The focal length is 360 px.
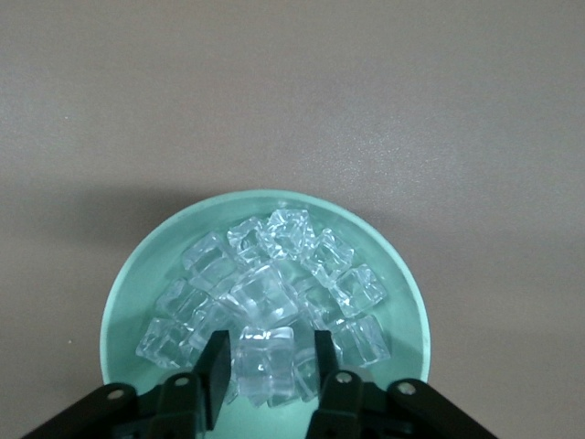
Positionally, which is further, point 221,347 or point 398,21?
point 398,21

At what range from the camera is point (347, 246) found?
6.40 inches

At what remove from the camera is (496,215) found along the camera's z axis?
0.624ft

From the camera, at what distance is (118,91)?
185mm

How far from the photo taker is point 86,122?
0.186m

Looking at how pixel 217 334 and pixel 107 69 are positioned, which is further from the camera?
pixel 107 69

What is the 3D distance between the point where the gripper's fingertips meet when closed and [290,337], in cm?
1.0

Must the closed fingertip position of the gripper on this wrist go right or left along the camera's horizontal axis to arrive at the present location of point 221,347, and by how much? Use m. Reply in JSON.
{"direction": "left", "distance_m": 0.019}

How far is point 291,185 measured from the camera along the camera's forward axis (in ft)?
0.619

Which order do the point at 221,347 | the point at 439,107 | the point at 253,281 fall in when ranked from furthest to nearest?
the point at 439,107 → the point at 253,281 → the point at 221,347

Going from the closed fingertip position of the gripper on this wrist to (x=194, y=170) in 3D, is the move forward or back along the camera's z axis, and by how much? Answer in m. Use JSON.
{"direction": "forward", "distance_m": 0.024}

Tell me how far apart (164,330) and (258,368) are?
1.86 inches

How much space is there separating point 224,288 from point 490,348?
0.151 m

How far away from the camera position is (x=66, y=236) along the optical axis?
0.626 ft

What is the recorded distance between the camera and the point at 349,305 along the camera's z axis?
16.7 cm

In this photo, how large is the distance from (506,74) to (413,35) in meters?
0.053

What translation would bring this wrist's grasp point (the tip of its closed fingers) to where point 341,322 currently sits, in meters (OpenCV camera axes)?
(0.033, -0.011, 0.005)

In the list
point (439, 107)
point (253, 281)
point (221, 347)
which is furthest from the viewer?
point (439, 107)

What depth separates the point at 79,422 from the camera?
3.73 inches

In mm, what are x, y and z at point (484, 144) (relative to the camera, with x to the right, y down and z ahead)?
(101, -41, 187)

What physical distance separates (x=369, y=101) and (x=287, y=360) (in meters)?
0.136

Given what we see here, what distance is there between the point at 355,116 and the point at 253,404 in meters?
0.152

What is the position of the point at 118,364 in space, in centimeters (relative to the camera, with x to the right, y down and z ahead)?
(-7.5, 6.1, 15.0)

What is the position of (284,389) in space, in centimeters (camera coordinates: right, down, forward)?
(-0.5, 7.9, 16.5)

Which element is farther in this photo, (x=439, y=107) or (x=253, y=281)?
(x=439, y=107)

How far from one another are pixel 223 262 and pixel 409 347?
3.59 inches

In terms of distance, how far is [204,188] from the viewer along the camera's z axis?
0.189 meters
